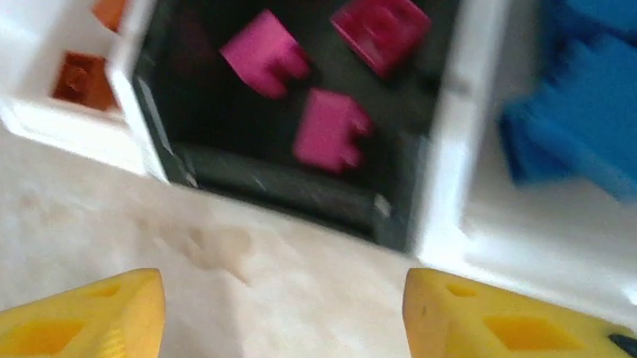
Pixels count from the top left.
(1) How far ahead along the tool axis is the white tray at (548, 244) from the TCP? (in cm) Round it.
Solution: approximately 4cm
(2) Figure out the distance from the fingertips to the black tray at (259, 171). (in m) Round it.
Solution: approximately 0.09m
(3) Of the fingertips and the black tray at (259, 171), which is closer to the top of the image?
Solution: the black tray at (259, 171)
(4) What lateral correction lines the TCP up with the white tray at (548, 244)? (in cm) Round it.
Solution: right by 9cm
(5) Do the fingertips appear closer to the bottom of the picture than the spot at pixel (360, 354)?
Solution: no
